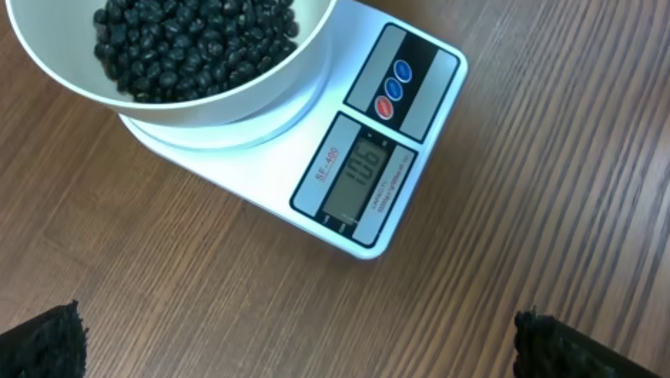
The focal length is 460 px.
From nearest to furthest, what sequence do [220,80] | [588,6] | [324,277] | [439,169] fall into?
[220,80]
[324,277]
[439,169]
[588,6]

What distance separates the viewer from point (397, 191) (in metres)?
0.28

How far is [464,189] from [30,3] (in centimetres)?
26.6

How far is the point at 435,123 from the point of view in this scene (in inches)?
11.59

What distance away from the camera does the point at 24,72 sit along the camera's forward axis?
31.1 cm

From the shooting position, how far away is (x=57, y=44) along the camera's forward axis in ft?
0.76

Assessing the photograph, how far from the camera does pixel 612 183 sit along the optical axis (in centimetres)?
30.6

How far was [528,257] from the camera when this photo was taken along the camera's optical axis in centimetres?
29.1

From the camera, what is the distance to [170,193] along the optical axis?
0.29 meters

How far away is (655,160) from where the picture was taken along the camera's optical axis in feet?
1.02

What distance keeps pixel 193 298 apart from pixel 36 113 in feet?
0.56

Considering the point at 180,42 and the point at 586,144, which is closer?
the point at 180,42

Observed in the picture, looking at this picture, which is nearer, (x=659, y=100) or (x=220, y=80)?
(x=220, y=80)

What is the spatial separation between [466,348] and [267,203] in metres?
0.14

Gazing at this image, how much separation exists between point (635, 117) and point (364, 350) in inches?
9.38

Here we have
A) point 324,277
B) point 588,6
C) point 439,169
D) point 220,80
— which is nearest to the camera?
point 220,80

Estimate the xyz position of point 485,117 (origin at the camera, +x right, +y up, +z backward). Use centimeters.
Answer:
(10.1, 4.8, -31.4)

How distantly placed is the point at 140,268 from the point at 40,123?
0.13 m

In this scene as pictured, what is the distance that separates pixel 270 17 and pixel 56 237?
0.19m

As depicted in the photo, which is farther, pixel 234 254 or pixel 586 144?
pixel 586 144

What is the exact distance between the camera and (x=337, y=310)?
0.28 m

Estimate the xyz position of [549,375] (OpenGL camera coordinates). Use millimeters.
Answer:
(41, -35, -91)

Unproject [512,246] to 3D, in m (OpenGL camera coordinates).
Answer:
(0.109, -0.035, -0.293)
